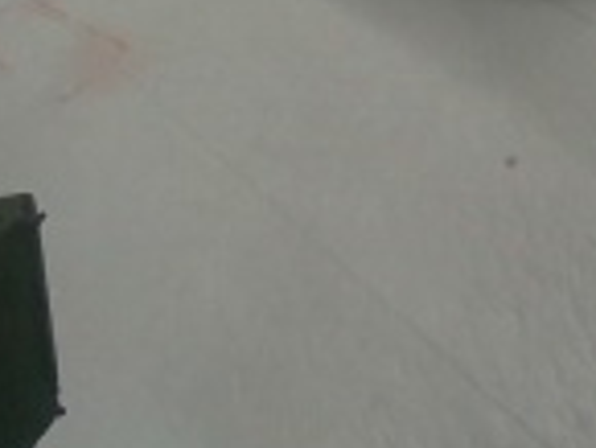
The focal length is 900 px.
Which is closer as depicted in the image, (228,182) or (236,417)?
(236,417)

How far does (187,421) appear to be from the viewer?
0.180m

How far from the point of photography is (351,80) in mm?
224

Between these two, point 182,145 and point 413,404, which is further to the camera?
point 182,145

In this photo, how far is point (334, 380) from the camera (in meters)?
0.178

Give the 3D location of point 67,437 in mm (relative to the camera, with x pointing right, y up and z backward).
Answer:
(-44, -41, -183)

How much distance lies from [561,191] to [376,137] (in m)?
0.046

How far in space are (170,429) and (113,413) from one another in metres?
0.013

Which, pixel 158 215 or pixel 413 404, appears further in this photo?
pixel 158 215

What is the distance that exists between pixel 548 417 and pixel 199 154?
10.3 cm

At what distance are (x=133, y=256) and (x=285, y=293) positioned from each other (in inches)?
1.46

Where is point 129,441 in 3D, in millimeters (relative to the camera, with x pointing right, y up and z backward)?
(-32, -42, -180)

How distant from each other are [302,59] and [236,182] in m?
0.041

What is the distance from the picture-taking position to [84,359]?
7.59 inches

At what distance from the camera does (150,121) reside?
0.229 meters

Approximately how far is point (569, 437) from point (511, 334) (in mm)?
23

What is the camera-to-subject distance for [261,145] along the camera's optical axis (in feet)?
0.712

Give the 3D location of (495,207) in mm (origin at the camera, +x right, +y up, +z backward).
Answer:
(44, 4, -194)

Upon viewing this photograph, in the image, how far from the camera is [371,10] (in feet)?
0.778

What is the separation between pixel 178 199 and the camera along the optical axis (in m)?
0.212

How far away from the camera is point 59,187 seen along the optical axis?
22.2 cm
